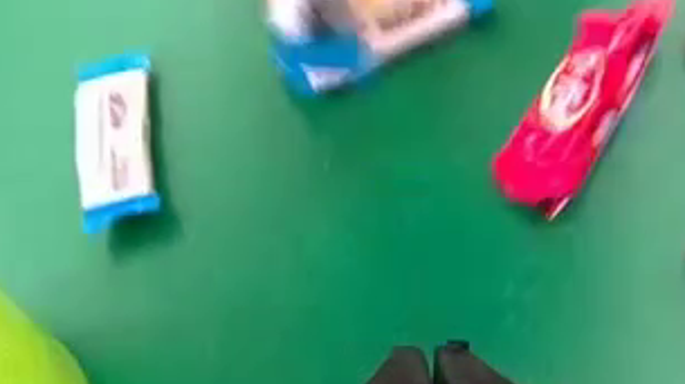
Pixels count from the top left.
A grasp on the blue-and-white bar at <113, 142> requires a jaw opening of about 3.4 cm.
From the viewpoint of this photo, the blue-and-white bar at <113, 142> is 30.7 cm away.
